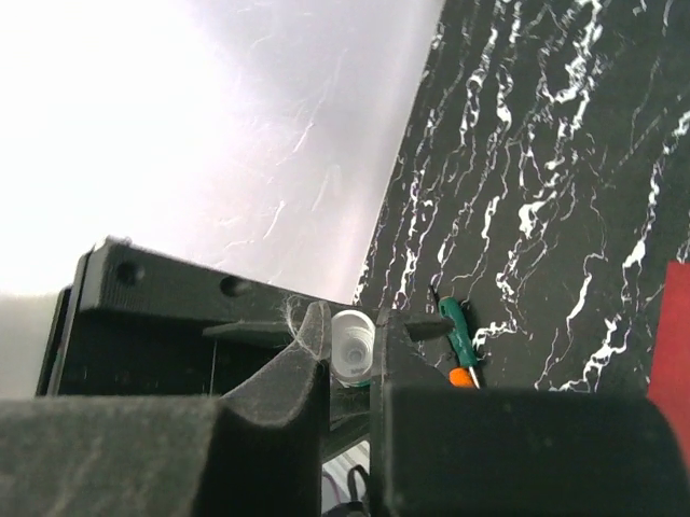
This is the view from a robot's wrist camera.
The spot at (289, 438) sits 2 inches from the camera.
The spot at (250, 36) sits 24 inches from the camera.
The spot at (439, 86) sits 26 inches from the camera.
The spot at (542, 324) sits 19 inches from the camera.
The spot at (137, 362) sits 6 inches from the camera.
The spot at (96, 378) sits 6 inches from the camera.
